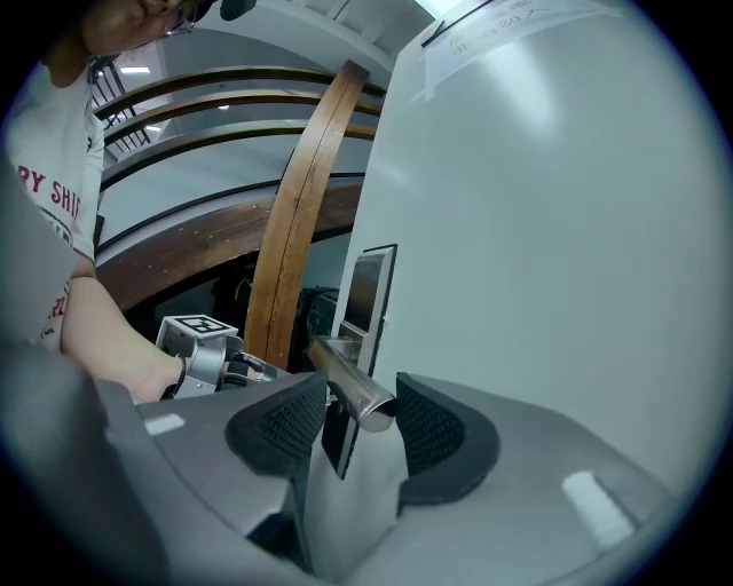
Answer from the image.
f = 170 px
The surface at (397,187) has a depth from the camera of 20.7 centimetres.
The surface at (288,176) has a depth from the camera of 49.9 centimetres.
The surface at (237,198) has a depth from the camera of 160.0 centimetres.
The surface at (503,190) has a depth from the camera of 9.6 centimetres.
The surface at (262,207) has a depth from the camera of 59.8 centimetres.
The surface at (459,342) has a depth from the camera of 11.1 centimetres.
